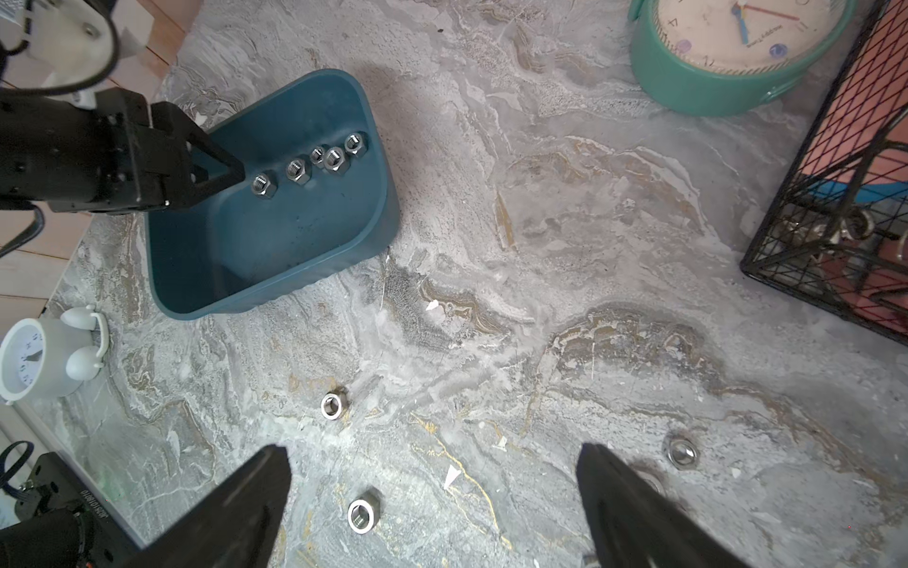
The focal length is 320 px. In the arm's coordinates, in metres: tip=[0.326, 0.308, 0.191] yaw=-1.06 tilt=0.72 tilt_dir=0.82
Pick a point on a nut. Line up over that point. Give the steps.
Nut: pixel (336, 158)
Spot straight below the gripper: (493, 394)
Error right in the image ~ -0.156 m
Error up in the image ~ 0.218 m
Image right, in the arm's axes = (cos(yaw), sin(yaw)) = (cos(-1.06), sin(-1.06)) = (0.489, -0.872)
Image up, in the arm's axes = (-sin(yaw), cos(yaw)) = (0.872, 0.489)
Move = error right * image right + error up * image up = -0.156 * (0.489, -0.872) + 0.218 * (0.872, 0.489) = (0.114, 0.243) m
New position = tip + move = (0.326, 0.308) + (0.114, 0.243) = (0.440, 0.551) m
Distance to move = sqrt(0.114**2 + 0.243**2) = 0.268 m
Lined up before the move (within 0.02 m)? 0.268 >= 0.02, so no
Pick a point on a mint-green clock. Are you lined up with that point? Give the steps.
Mint-green clock: pixel (720, 56)
Spot straight below the gripper: (493, 394)
Error right in the image ~ 0.176 m
Error up in the image ~ 0.229 m
Image right, in the arm's axes = (cos(yaw), sin(yaw)) = (cos(-1.06), sin(-1.06)) = (0.489, -0.872)
Image up, in the arm's axes = (-sin(yaw), cos(yaw)) = (0.872, 0.489)
Move = error right * image right + error up * image up = 0.176 * (0.489, -0.872) + 0.229 * (0.872, 0.489) = (0.286, -0.041) m
New position = tip + move = (0.326, 0.308) + (0.286, -0.041) = (0.612, 0.267) m
Distance to move = sqrt(0.286**2 + (-0.041)**2) = 0.289 m
Lined up (within 0.02 m)? 0.289 >= 0.02, so no
